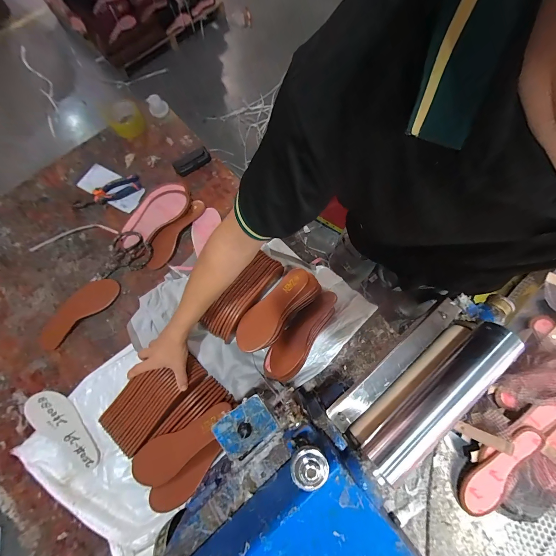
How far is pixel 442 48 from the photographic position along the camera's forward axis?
156mm

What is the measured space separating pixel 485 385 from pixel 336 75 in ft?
1.257

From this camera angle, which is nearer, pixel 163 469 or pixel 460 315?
pixel 460 315

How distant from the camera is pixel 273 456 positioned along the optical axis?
15.19 inches

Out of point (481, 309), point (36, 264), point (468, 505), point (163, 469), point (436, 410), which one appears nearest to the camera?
point (436, 410)

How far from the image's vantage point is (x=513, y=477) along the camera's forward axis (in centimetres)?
56.9

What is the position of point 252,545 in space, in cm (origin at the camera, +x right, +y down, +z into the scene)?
(-2.7, 28.8, 28.6)

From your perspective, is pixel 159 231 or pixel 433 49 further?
pixel 159 231

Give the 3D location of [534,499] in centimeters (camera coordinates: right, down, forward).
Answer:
(54.1, 46.8, 56.0)

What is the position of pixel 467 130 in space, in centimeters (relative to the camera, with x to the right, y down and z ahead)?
(12.2, -9.5, 17.0)

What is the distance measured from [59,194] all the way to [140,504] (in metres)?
0.858

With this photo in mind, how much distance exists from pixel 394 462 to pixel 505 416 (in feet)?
1.557

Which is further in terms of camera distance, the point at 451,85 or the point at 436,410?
the point at 436,410

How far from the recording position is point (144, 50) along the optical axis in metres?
2.118

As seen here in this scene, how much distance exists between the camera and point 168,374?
1.824 ft

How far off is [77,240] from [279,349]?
641mm

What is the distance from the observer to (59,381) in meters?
0.649

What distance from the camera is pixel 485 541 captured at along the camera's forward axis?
1.897 ft

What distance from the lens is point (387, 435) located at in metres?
0.332

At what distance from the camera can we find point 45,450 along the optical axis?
0.604 metres

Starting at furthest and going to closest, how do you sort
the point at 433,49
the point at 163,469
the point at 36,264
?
the point at 36,264 > the point at 163,469 > the point at 433,49

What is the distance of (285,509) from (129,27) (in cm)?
285.9

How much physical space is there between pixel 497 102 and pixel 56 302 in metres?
0.937
